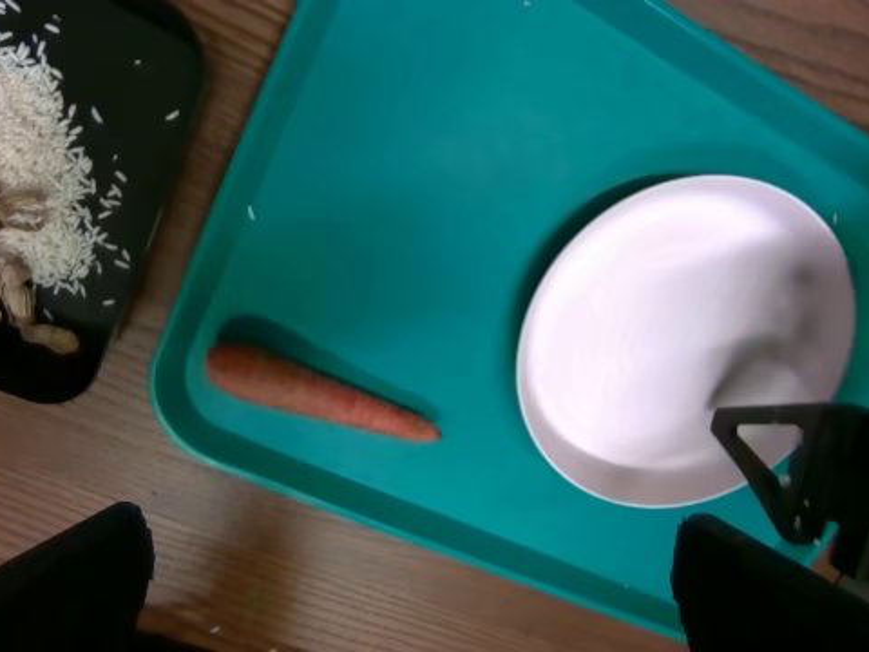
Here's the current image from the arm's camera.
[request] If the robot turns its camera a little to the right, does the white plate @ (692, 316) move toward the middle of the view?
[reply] Yes.
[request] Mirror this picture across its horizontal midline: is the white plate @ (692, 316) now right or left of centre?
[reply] Right.
